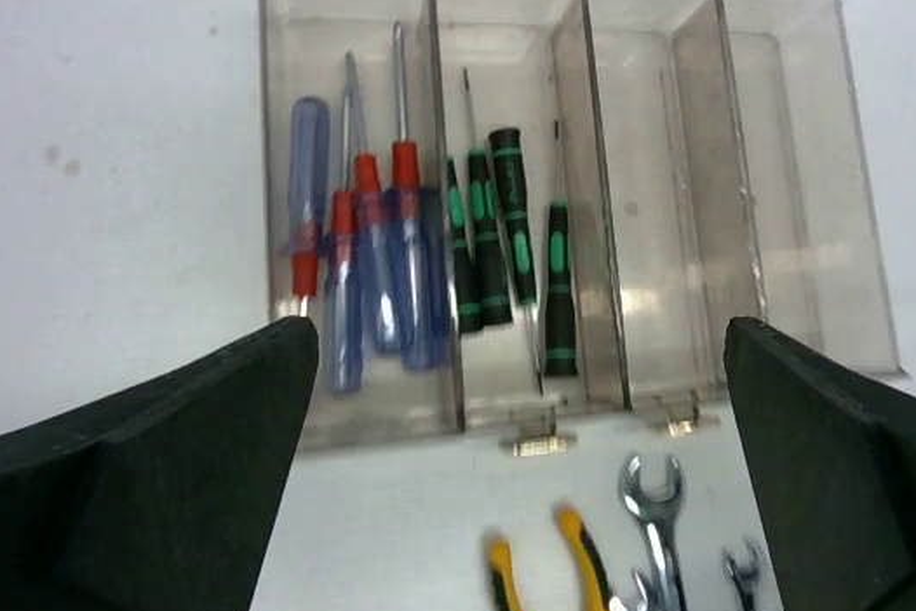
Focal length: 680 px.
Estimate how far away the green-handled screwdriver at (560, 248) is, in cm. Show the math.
Physical size ≈ 13.2 cm
Endpoints: (560, 141), (560, 376)
Size in the image = 376 − 141 = 235 px
Depth = focal length × physical size / size in the image = 680 × 13.2 / 235 = 38.2 cm
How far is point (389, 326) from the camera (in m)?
0.319
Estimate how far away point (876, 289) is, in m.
0.388
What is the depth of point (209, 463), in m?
0.104
